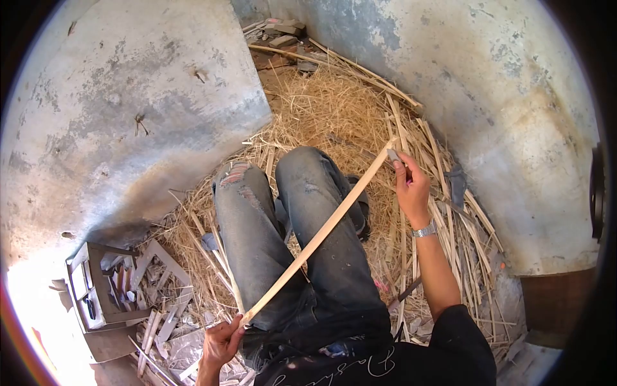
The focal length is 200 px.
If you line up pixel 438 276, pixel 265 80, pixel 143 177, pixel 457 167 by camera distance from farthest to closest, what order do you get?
pixel 265 80, pixel 457 167, pixel 143 177, pixel 438 276

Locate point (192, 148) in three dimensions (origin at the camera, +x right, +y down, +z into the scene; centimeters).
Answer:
(-46.1, -18.7, 72.8)

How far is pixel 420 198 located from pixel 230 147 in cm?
81.3

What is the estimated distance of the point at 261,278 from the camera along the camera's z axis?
363 millimetres

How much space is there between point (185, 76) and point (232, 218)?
477 mm

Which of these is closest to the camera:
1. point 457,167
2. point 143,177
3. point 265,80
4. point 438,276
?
point 438,276

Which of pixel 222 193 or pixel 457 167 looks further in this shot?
pixel 457 167

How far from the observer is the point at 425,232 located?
1.148 ft

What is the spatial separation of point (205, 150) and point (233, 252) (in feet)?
2.004

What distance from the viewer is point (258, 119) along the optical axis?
835 mm

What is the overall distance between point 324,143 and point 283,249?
64.2 centimetres

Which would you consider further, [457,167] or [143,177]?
[457,167]

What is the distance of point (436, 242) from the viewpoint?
0.336 m

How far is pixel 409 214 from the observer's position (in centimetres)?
36.7

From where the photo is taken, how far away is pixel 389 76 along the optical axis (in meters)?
0.874

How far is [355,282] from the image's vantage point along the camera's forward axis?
372 mm

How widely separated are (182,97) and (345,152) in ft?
2.266

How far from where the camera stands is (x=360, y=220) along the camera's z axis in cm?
62.8

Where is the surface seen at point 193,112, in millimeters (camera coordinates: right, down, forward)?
(-388, -289, 589)

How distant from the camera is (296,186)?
385mm

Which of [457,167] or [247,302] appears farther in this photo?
[457,167]

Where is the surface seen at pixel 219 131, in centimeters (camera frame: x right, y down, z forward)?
(-34.6, -25.9, 75.9)

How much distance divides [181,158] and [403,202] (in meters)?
0.822
